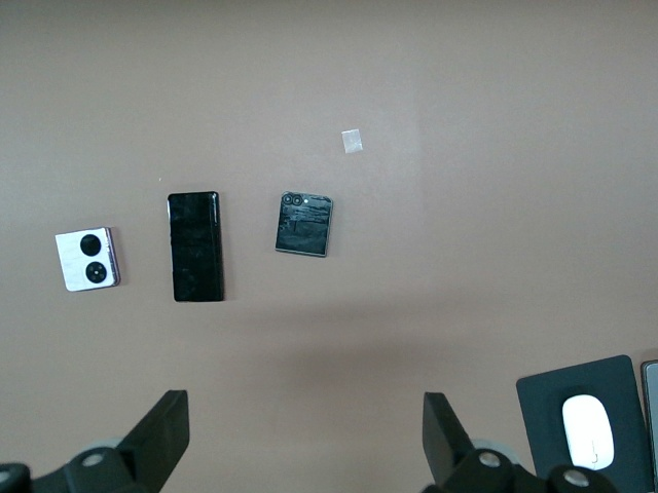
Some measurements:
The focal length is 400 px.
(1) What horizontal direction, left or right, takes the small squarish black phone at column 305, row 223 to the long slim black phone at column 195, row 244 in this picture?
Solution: left
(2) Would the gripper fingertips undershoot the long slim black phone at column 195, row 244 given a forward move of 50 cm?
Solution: no
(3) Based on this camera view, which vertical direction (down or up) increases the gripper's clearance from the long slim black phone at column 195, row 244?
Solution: down
